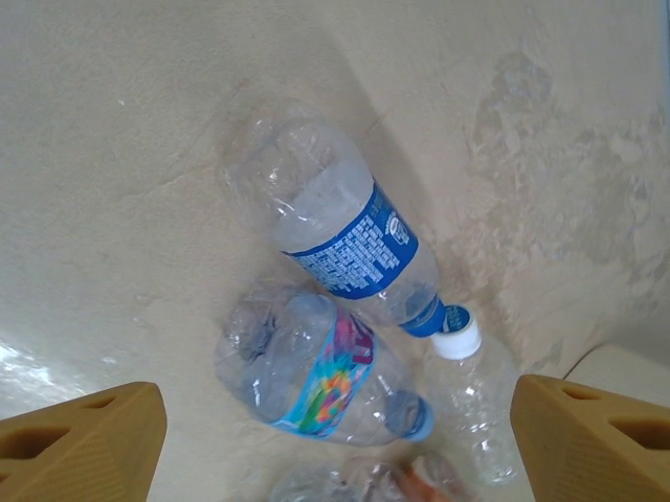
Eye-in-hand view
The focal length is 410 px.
Taking error as where the robot ended minus where it should be, in image x increasing rightward: if it should be at the bottle @ (x=308, y=368) but ended at the blue cap @ (x=429, y=321), is the error negative or positive?

Positive

Does a push to the right in the image carry the bottle @ (x=308, y=368) away from or toward the blue cap @ (x=429, y=321)?

Toward

